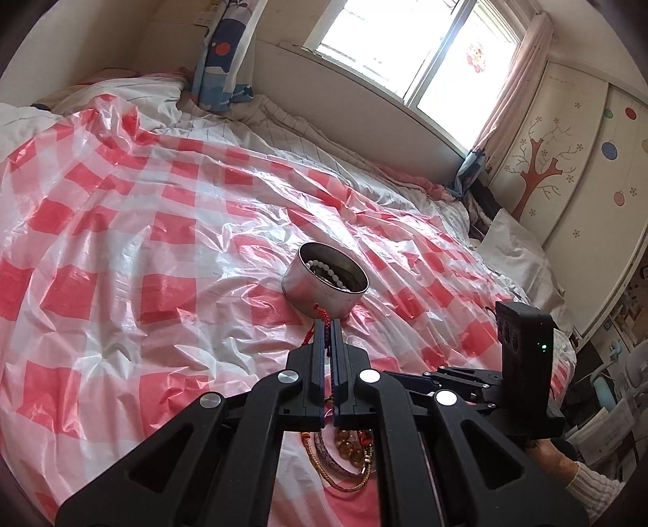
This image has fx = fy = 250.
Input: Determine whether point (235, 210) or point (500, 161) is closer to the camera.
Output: point (235, 210)
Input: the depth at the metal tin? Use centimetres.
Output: 26.4
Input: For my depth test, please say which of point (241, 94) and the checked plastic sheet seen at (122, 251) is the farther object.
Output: point (241, 94)
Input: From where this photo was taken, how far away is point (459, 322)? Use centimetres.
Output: 36.5
